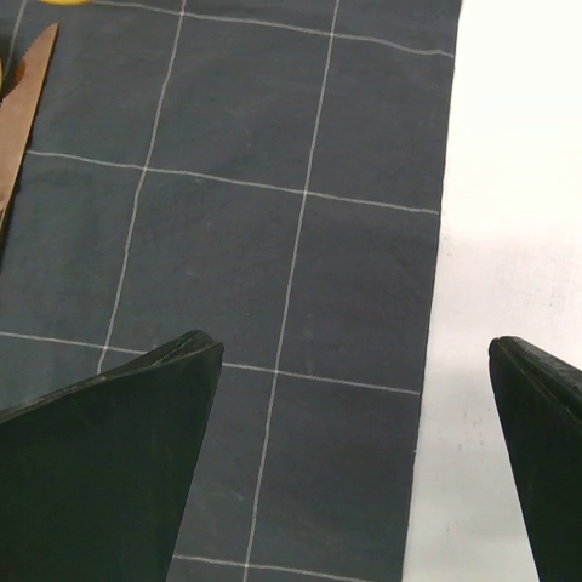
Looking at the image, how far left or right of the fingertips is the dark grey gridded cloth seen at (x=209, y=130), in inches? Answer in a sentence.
The left-right offset of the dark grey gridded cloth seen at (x=209, y=130) with respect to the end effector is 3.2 inches to the left.
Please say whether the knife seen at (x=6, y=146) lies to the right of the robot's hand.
no
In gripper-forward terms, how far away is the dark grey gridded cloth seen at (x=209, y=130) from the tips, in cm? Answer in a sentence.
Counting only the direction the gripper points, the dark grey gridded cloth seen at (x=209, y=130) is ahead of the jaw tips by 15.2 centimeters.
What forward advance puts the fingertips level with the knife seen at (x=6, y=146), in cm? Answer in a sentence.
Along the gripper's pointing direction, the knife seen at (x=6, y=146) lies ahead of the fingertips by 13.7 centimeters.
